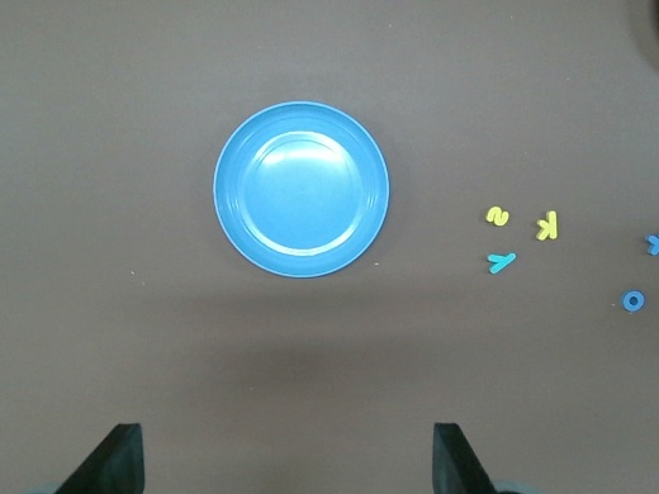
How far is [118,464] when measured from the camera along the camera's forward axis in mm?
131

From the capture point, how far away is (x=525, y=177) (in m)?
0.58

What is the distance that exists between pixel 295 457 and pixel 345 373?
0.422 feet

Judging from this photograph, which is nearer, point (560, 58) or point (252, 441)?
point (560, 58)

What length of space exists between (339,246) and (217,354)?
7.89 inches

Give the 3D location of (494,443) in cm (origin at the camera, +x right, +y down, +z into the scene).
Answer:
(20.9, 25.0, 62.1)

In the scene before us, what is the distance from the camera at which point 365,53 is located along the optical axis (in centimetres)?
55.8

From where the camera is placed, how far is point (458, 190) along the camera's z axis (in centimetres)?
58.0

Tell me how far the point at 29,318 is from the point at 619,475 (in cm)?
76.7

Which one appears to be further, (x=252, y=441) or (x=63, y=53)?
(x=252, y=441)

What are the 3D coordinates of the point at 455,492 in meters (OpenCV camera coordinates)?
(0.032, 0.062, 0.124)

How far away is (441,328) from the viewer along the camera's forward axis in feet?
1.97

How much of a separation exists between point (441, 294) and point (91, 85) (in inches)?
18.74

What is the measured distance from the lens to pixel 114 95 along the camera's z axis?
0.56 m

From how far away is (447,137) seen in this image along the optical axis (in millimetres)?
572

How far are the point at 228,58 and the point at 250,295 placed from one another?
0.904 feet

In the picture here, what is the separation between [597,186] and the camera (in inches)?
22.97

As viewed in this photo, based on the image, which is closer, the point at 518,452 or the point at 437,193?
the point at 437,193

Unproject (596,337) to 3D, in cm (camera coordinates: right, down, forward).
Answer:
(32.8, 11.2, 60.7)

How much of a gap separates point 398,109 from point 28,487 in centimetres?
66.1

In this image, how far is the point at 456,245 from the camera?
0.59 metres
